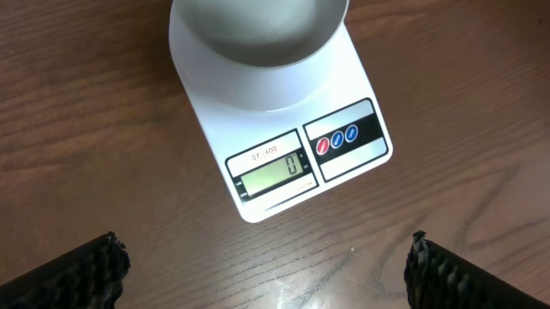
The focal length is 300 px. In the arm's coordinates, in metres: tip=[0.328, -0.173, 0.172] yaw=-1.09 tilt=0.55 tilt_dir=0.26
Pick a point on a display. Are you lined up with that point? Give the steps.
Display: pixel (268, 174)
Spot straight below the gripper: (242, 205)
Error right in the image ≈ 0.021 m
Error up in the image ≈ 0.026 m
Image right, in the arm's axes = (cos(yaw), sin(yaw)) = (cos(-1.09), sin(-1.09)) = (0.462, -0.887)
Image up, in the arm's axes = (-sin(yaw), cos(yaw)) = (0.887, 0.462)
Move = error right × image right + error up × image up = 0.021 × (0.462, -0.887) + 0.026 × (0.887, 0.462) = (0.033, -0.007) m
Target = tip + move = (0.328, -0.173) + (0.033, -0.007) = (0.361, -0.180) m
Length of the move = √(0.033² + (-0.007)²) = 0.034 m
Lined up (within 0.02 m)? 0.034 ≥ 0.02, so no
